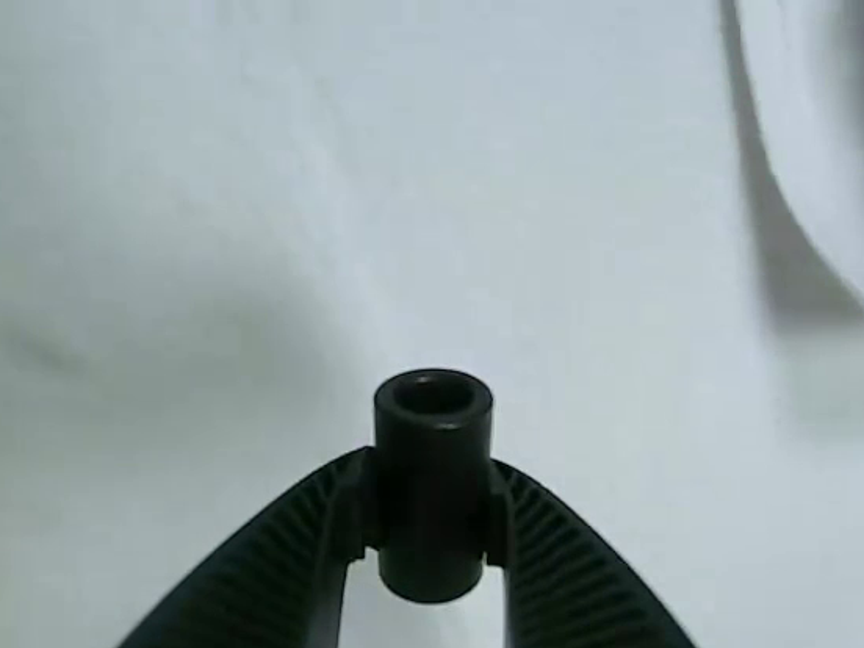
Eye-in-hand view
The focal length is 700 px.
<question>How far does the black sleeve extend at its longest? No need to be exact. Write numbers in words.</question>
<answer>Four centimetres</answer>
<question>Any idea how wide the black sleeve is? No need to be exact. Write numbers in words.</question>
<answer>Two centimetres</answer>
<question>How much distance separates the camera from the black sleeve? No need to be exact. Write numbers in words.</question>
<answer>Twelve centimetres</answer>
